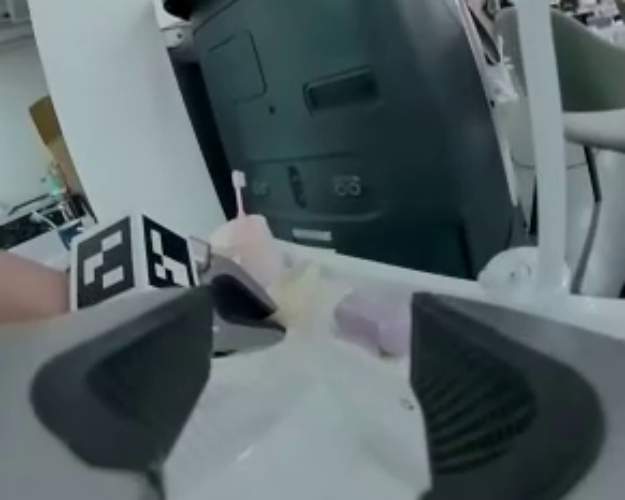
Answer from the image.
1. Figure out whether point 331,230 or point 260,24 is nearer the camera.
That's point 260,24.
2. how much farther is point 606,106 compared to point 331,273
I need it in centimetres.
Depth difference is 8.6 centimeters.
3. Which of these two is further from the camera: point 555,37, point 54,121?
Point 54,121 is farther.
